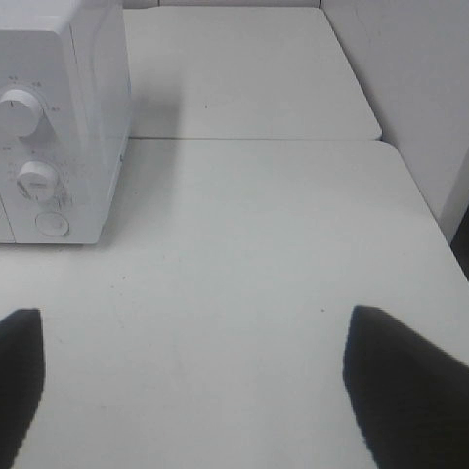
> From the camera's view, which side of the gripper is the round button at (52,224) on, right or left?
left
> Which direction in the camera image, right or left, would you advise sending the gripper so it ends up farther from the round button at (52,224)?
right
